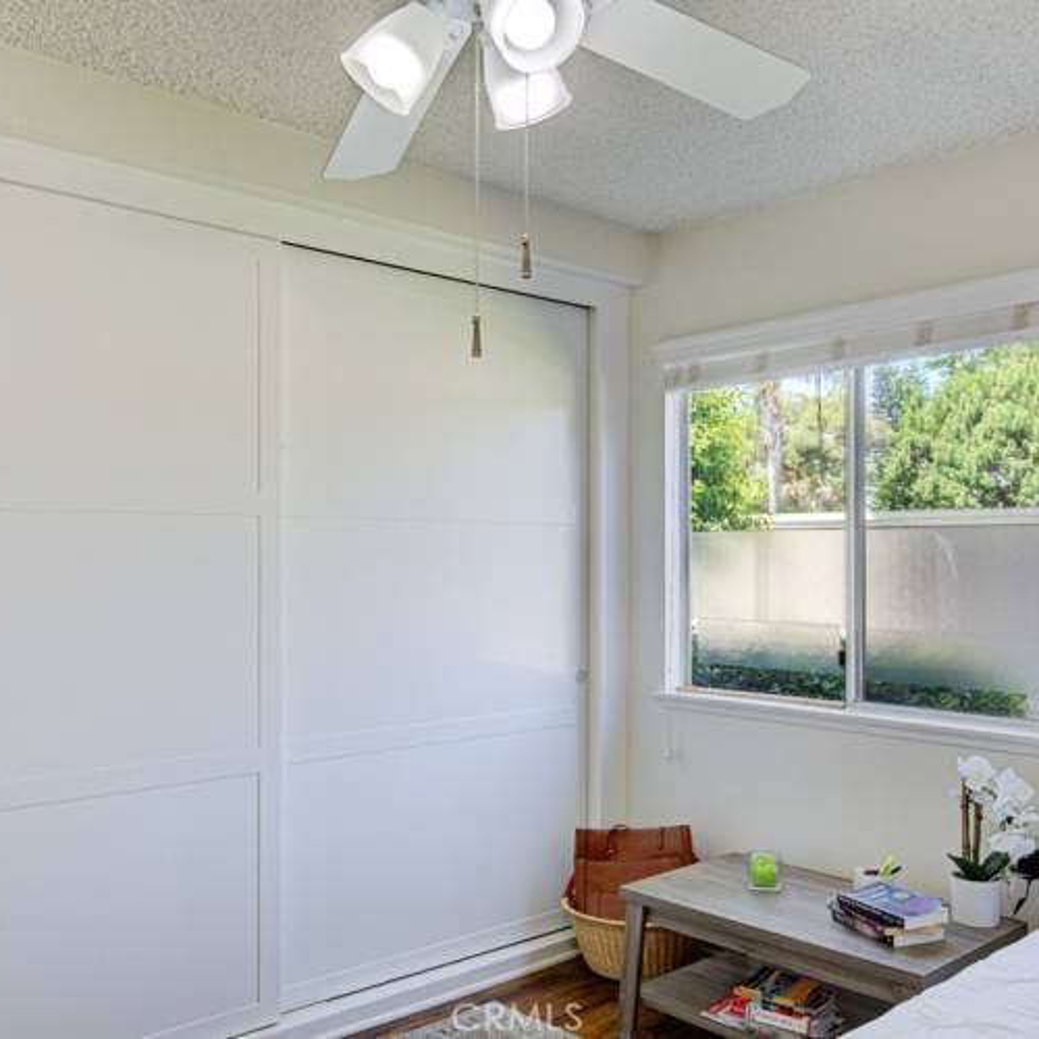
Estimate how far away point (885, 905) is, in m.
2.670
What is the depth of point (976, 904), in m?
2.719
